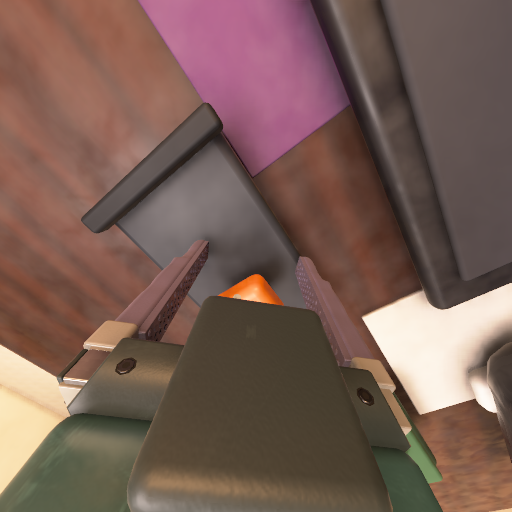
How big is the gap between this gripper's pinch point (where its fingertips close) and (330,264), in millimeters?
96

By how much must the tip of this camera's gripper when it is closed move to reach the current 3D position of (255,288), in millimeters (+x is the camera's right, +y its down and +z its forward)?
(2, 23, -32)

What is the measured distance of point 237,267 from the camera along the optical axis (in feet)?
0.58

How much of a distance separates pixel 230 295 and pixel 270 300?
3.1 cm

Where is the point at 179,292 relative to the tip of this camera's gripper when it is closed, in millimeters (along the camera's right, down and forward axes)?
(-40, 19, -65)

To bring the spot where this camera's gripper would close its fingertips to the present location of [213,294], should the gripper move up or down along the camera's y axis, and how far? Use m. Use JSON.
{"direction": "down", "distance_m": 0.038}

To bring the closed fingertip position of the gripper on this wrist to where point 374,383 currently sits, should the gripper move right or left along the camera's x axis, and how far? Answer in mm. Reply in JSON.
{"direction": "right", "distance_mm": 39}

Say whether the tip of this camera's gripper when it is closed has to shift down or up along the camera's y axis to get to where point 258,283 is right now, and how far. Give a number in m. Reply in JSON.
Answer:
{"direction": "down", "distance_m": 0.019}

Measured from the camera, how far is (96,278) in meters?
0.22

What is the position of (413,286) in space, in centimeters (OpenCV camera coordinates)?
(18.5, 3.6, 22.1)

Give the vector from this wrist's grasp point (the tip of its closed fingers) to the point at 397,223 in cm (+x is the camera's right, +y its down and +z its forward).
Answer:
(13.6, -3.2, 1.0)

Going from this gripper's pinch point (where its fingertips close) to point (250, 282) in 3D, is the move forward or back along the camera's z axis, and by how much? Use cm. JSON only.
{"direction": "back", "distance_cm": 2.6}

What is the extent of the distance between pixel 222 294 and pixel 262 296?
0.122 feet

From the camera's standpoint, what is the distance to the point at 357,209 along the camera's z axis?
7.30 inches

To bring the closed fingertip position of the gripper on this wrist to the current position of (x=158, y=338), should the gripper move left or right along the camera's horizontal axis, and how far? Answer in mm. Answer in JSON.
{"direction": "left", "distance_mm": 42}

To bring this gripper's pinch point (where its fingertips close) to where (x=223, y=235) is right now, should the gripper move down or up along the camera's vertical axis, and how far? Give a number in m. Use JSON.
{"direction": "up", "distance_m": 0.019}

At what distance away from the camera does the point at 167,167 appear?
128 millimetres

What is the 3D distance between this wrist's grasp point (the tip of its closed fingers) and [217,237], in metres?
0.04

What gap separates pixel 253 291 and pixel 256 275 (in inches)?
0.67

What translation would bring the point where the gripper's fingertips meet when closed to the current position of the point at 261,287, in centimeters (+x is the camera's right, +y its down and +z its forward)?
(0.6, 2.2, -3.0)
